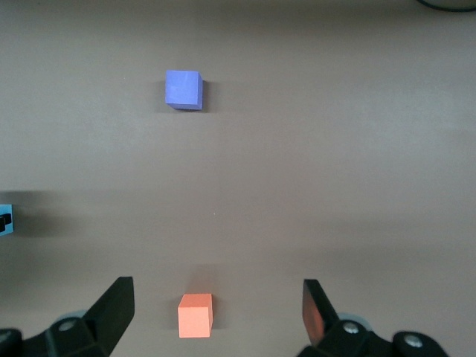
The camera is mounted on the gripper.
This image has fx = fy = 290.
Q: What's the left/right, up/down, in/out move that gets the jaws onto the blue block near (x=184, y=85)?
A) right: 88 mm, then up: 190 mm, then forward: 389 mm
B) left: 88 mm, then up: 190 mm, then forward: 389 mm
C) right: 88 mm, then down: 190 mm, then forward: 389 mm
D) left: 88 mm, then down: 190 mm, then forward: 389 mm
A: B
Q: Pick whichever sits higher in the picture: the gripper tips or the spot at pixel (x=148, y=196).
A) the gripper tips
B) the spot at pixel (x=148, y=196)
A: B
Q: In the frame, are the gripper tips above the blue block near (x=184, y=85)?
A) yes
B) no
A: B
